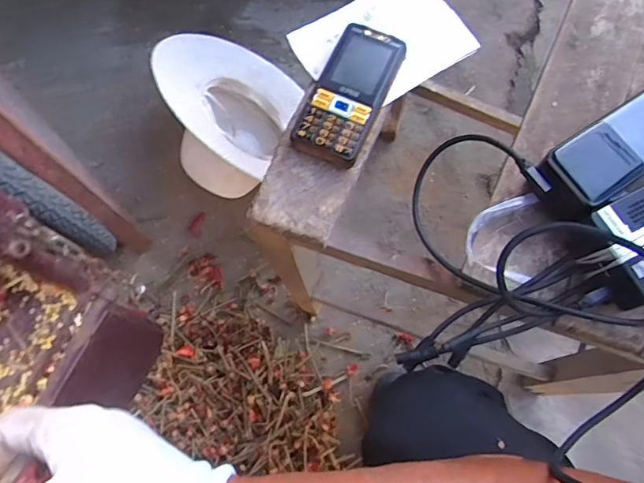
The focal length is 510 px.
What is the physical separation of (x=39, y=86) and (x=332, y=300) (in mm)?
691

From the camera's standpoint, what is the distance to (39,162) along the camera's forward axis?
0.572 meters

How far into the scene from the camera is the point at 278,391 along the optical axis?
75.4cm

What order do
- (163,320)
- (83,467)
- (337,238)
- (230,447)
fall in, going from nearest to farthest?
(83,467) < (337,238) < (230,447) < (163,320)

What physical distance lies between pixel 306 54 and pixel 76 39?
2.493ft

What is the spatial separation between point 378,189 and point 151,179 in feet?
1.335

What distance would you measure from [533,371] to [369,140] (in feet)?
1.296

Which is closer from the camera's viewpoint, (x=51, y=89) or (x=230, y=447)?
(x=230, y=447)

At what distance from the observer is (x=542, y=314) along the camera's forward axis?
357mm

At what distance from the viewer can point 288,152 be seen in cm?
43.4

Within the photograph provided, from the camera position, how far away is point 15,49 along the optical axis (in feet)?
3.246

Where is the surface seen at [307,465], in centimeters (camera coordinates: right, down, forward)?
(-2.0, 30.8, 70.4)

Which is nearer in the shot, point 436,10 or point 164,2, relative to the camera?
point 436,10

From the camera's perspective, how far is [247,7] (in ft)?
3.286

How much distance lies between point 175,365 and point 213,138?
333 millimetres

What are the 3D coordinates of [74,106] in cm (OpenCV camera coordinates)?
(-45.5, -24.9, 95.2)

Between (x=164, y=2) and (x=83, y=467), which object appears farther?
(x=164, y=2)

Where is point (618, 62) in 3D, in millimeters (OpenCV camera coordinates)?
(255, -154, 435)

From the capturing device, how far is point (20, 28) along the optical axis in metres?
1.005

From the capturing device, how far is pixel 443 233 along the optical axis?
2.786 ft

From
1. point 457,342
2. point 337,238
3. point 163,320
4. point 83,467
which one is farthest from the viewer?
point 163,320

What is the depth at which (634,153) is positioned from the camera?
35.7 cm

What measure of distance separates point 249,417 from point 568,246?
505 mm
